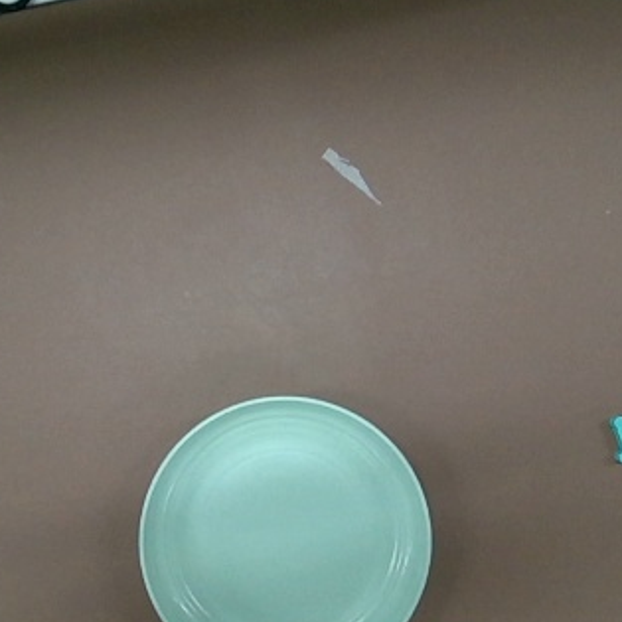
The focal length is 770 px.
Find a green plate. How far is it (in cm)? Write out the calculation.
Pixel: (283, 520)
Edge pixels: (141, 542), (431, 542)
Apparent size = 431 − 141 = 290 px
True size ≈ 19.8 cm
Distance from the camera = focal length × true size / apparent size = 770 × 19.8 / 290 = 52.6 cm
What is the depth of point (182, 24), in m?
0.546
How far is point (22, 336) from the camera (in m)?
0.548
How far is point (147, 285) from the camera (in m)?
0.546
